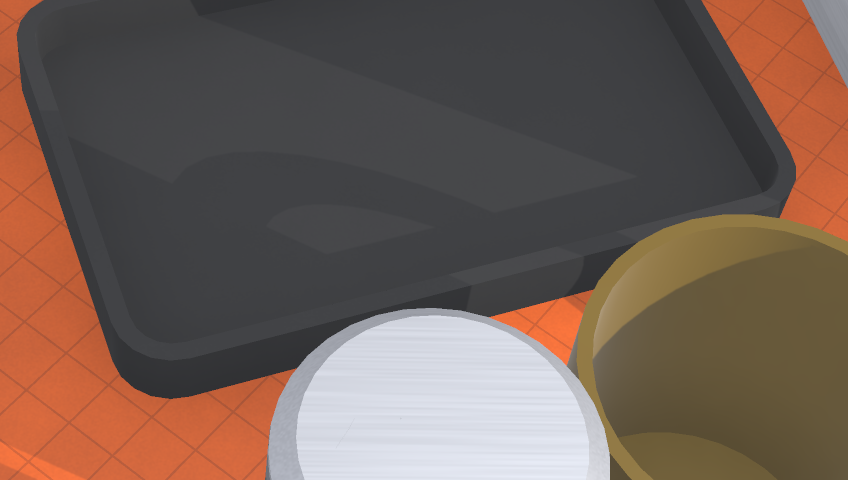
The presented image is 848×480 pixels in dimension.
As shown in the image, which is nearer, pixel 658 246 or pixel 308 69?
pixel 658 246

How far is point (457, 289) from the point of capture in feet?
1.507

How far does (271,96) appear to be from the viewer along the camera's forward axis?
1.653ft

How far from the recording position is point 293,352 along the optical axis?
45.5 centimetres

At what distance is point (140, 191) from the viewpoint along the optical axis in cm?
48.2

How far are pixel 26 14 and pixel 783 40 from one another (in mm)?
202

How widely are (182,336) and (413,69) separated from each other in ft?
0.333

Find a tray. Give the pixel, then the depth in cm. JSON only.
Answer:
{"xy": [372, 160], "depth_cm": 49.5}

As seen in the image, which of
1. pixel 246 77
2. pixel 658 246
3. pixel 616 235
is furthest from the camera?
pixel 246 77

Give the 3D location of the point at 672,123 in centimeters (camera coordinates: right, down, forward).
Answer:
(6.5, -3.0, 51.3)

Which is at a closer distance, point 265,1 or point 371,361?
point 371,361

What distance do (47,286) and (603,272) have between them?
133 mm

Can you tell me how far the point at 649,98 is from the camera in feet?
1.696

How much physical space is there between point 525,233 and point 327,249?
0.049 metres

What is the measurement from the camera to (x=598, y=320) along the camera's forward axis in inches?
14.98

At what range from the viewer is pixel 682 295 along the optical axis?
40.8 centimetres

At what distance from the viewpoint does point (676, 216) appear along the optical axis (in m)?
0.478

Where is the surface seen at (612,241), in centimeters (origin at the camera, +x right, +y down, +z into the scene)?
(4.5, 0.0, 47.2)
